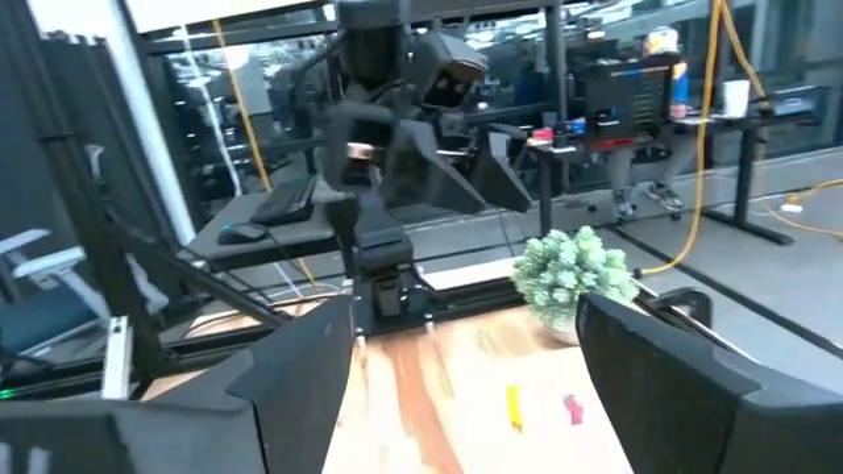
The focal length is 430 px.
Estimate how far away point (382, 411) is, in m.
0.492
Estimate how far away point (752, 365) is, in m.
0.066
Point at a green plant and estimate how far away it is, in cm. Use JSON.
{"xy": [567, 267], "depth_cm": 52.2}
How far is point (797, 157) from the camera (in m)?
3.969
